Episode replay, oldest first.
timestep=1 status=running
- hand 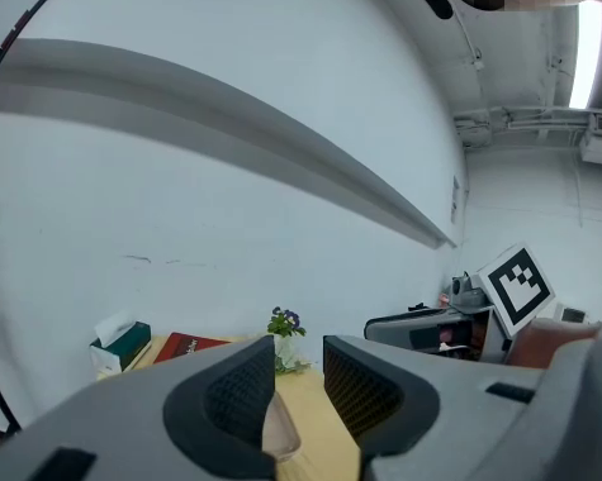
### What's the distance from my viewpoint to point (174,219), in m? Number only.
0.488

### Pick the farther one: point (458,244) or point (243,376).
point (458,244)

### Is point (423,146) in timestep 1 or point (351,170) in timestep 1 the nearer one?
point (351,170) in timestep 1

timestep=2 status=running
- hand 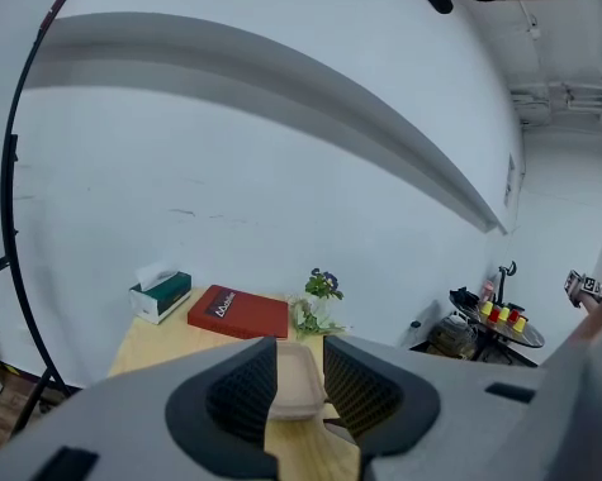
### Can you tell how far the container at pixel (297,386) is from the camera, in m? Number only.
0.306

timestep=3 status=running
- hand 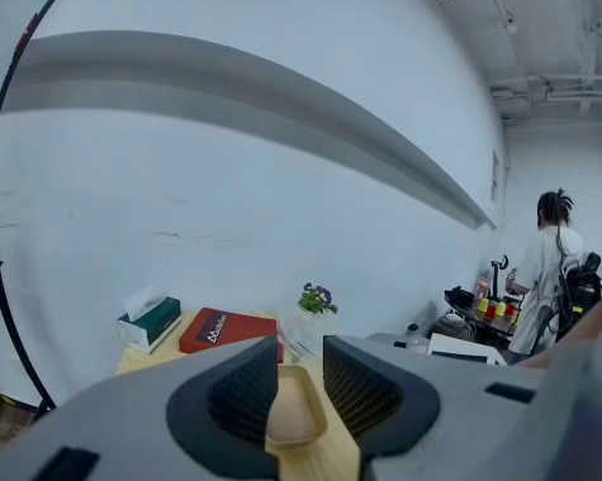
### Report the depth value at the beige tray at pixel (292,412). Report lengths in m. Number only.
0.275

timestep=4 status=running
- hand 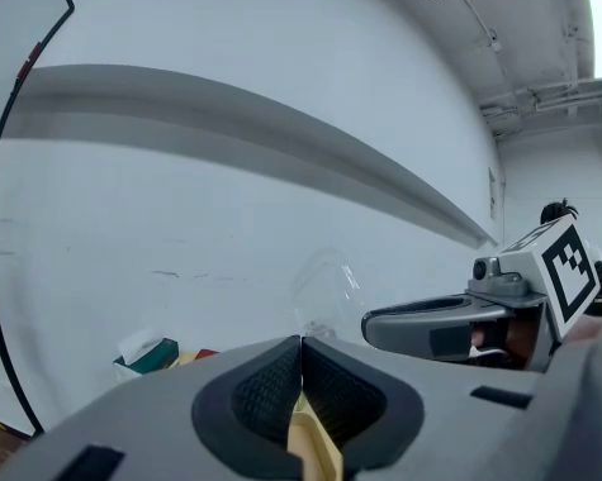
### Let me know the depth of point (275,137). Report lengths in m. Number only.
0.580

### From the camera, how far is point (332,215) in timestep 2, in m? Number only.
0.723

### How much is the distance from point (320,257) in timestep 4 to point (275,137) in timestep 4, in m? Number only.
0.441

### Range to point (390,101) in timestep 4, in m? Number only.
0.639

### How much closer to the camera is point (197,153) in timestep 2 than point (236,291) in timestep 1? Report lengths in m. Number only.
0.148

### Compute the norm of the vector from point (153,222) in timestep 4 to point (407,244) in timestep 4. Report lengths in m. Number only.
1.086

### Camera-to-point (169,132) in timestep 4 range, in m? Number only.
0.435

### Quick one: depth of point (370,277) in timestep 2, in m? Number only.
0.912

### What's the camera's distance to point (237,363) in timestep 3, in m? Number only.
0.075

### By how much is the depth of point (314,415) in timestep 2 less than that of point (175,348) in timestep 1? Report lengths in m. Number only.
0.136

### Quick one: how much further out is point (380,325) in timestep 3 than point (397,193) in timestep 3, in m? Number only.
0.183

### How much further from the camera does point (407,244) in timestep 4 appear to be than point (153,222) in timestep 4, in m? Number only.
0.502

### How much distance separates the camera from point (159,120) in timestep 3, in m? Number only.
0.403

